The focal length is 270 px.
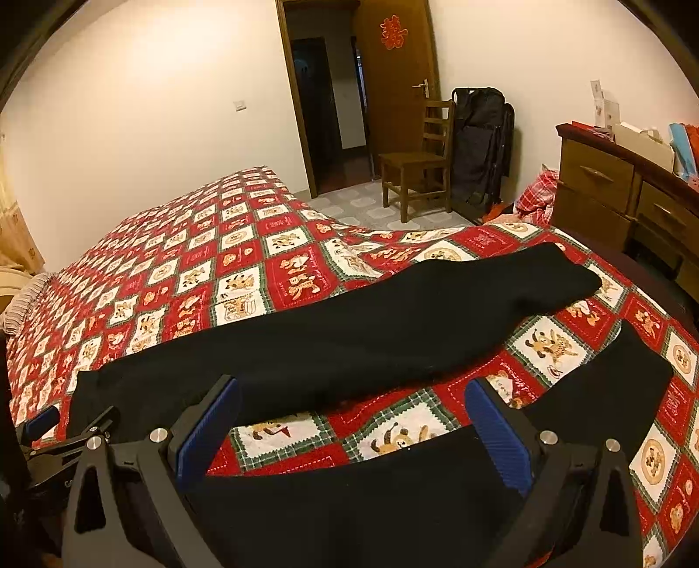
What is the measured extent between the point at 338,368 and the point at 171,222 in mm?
881

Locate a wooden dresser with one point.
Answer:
(629,192)

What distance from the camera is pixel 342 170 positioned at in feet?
9.914

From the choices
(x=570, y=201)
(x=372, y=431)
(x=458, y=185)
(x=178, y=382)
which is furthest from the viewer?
(x=458, y=185)

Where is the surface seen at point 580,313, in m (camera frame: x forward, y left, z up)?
(0.250, -0.290, -0.016)

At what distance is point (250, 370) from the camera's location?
26.1 centimetres

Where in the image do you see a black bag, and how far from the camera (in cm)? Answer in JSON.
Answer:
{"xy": [481, 140], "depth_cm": 124.7}

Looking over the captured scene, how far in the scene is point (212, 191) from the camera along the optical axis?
0.909 meters

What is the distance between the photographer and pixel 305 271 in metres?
0.401

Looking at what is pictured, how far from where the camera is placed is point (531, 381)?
20.5cm

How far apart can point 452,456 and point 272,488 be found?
0.454 ft

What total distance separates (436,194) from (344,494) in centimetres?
186.9

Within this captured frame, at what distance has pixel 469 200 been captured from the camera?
154.0 cm

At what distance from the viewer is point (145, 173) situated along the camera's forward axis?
1.414m

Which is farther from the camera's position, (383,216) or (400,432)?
(383,216)

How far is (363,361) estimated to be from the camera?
0.761ft

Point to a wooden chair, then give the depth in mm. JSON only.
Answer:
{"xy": [415, 162], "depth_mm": 1514}

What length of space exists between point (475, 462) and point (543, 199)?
119.8cm

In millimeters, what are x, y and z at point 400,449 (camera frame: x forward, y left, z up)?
(174, -35, -109)

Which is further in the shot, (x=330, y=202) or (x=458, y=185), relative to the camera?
(x=330, y=202)
